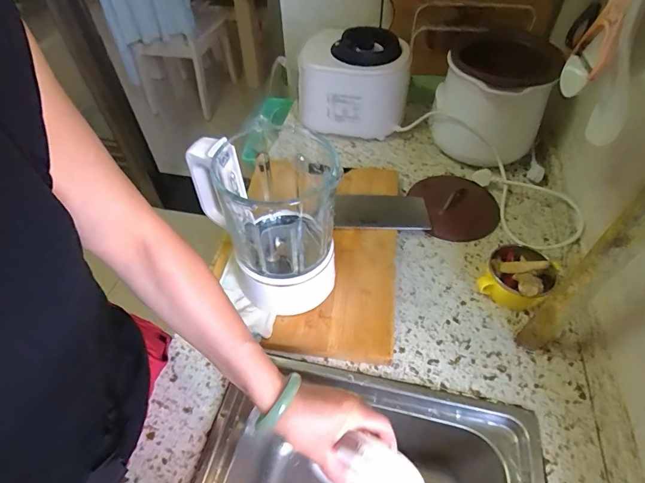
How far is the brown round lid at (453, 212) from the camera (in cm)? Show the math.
Edge pixels: (407, 195), (492, 196)
True size ~ 15.8 cm
Size in the image = sqrt((492 - 407)**2 + (196 - 195)**2) = 85 px
Focal length ~ 390 px
Distance from the camera = focal length * true size / size in the image = 390 * 15.8 / 85 = 72.5 cm
